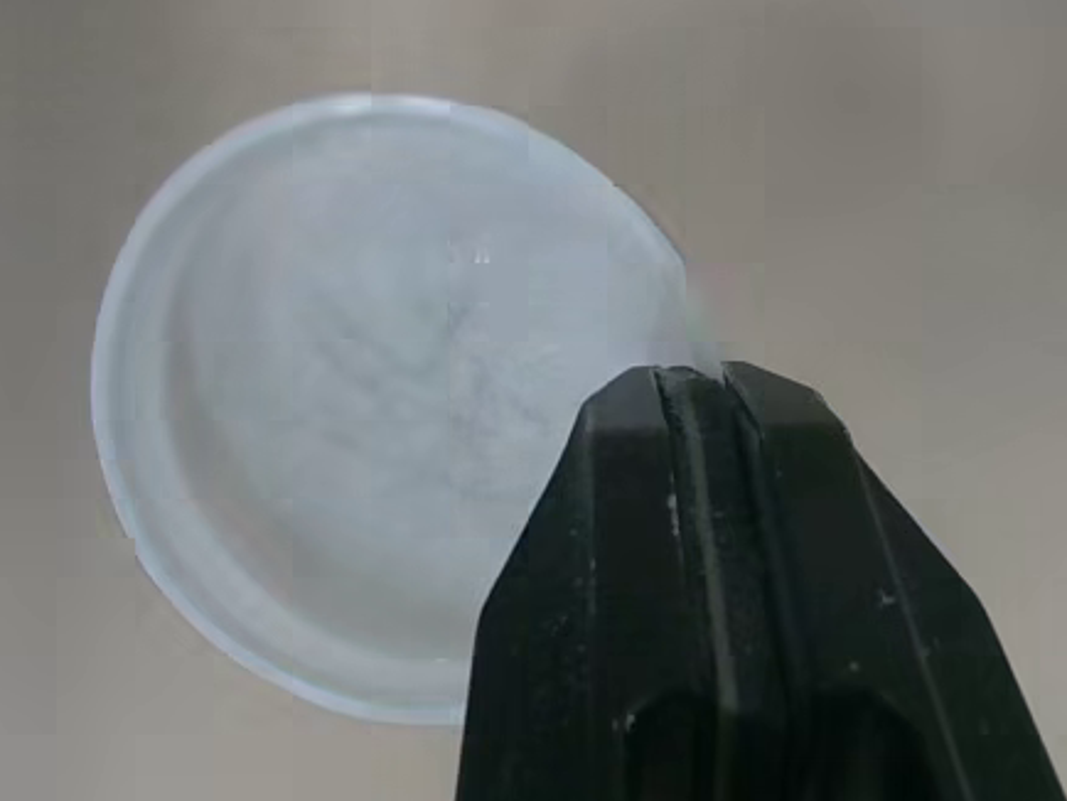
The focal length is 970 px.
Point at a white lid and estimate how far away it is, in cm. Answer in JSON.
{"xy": [365, 315], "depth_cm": 11.1}
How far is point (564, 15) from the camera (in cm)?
14.8
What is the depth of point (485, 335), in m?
0.11
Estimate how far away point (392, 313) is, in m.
0.11
